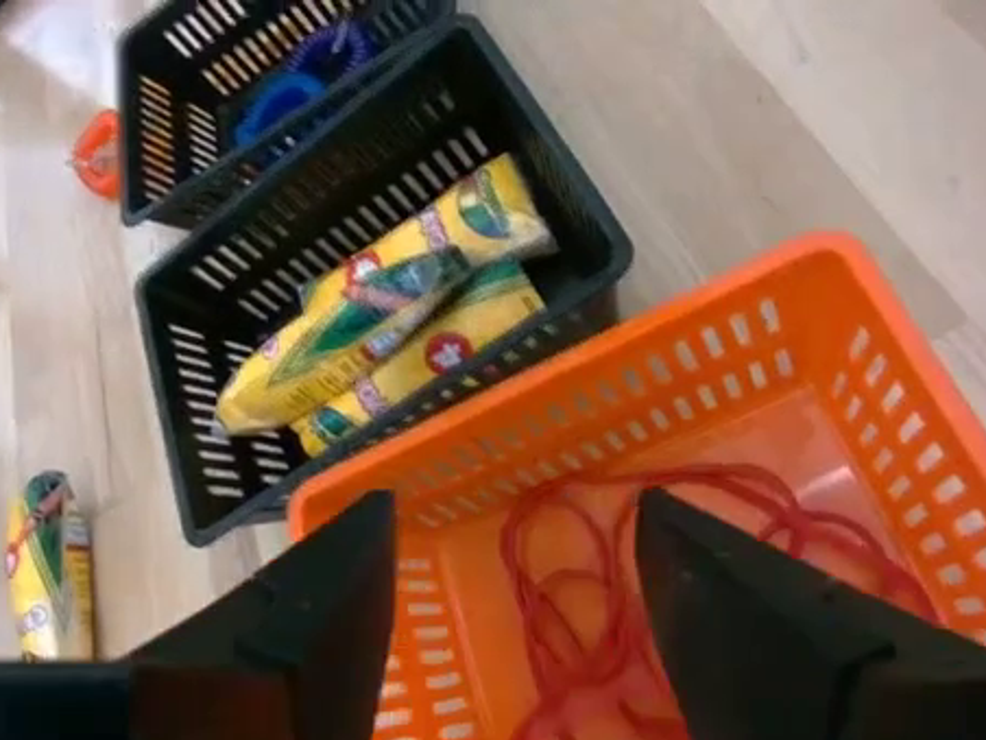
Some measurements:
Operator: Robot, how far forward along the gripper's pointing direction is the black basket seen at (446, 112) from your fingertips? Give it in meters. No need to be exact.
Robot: Approx. 0.17m.
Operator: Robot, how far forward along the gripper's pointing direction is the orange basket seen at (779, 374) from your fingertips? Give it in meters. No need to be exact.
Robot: Approx. 0.08m.
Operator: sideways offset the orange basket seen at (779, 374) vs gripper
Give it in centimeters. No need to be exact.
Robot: 8cm to the right.
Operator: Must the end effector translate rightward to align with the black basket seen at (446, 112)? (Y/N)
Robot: N.
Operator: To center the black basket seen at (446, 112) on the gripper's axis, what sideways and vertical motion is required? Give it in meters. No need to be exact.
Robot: 0.01m to the left, 0.06m up.
